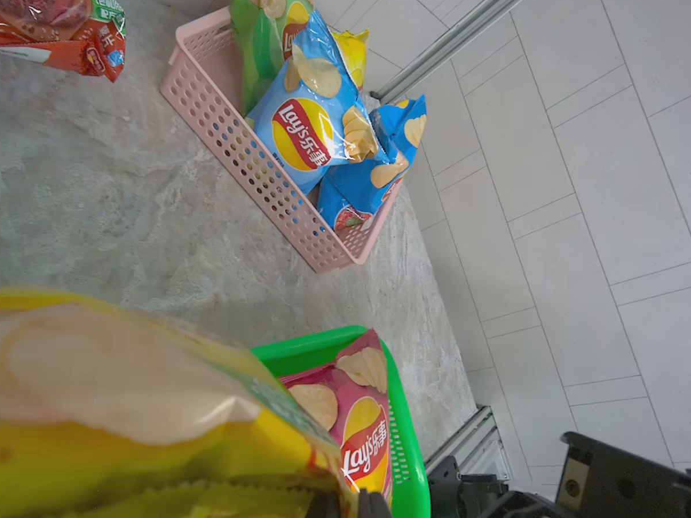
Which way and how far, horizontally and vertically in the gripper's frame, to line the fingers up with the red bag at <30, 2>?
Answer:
10.4 inches to the left, 5.5 inches up
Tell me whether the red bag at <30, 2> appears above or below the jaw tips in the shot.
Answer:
above
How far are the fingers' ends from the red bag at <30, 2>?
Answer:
17.1 inches
